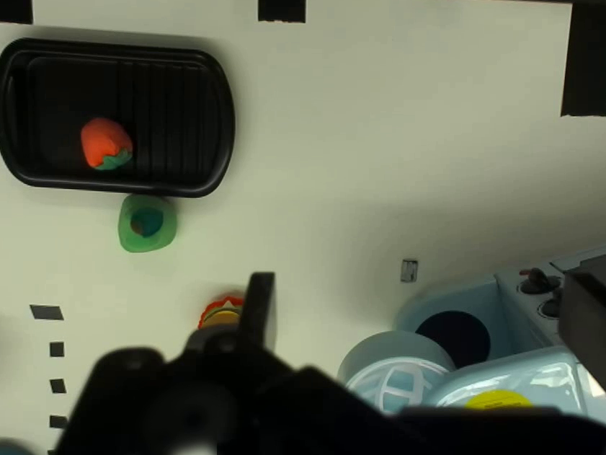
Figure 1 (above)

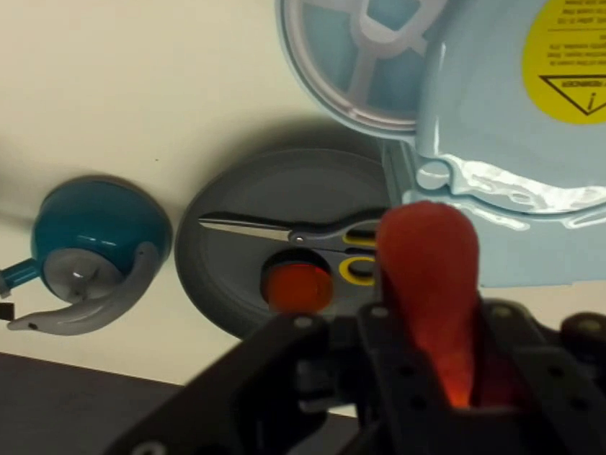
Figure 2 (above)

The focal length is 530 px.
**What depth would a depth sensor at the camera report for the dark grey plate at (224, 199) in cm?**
That's 48.7 cm.

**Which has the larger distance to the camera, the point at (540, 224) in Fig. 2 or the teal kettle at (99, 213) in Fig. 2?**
The teal kettle at (99, 213) in Fig. 2, I'd say.

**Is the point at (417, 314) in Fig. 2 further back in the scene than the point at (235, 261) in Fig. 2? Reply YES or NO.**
NO

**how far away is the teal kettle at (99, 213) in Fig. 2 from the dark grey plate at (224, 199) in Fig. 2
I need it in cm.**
About 11.0 cm, straight-line.

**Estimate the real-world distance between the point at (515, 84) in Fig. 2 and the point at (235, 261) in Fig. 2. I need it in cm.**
About 37.0 cm.

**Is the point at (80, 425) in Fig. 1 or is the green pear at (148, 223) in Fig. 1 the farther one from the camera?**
I'd go with the green pear at (148, 223) in Fig. 1.

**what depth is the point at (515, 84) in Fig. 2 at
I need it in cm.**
Close to 21.2 cm.

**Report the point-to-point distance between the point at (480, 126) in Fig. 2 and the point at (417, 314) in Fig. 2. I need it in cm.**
About 11.6 cm, straight-line.

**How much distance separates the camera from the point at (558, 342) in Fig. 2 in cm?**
It's roughly 11.9 cm from the lens.

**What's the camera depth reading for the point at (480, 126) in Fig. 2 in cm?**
The camera is 22.4 cm from the point at (480, 126) in Fig. 2.

